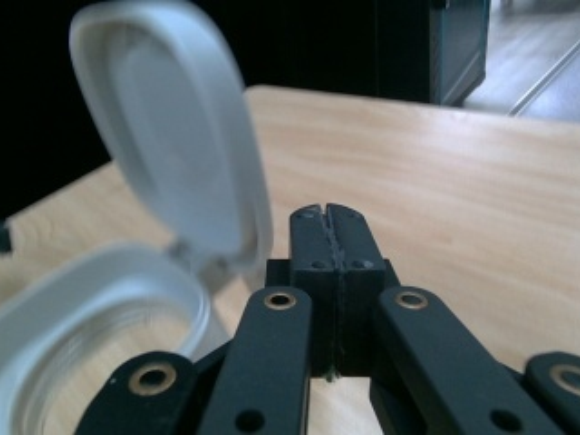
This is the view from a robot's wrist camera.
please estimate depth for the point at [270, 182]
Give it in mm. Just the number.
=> 367
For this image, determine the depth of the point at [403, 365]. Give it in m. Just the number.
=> 0.061
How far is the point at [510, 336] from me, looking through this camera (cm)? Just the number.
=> 19.6
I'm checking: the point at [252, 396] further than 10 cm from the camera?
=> no
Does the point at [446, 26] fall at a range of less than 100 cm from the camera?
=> no
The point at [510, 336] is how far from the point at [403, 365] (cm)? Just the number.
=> 16.7
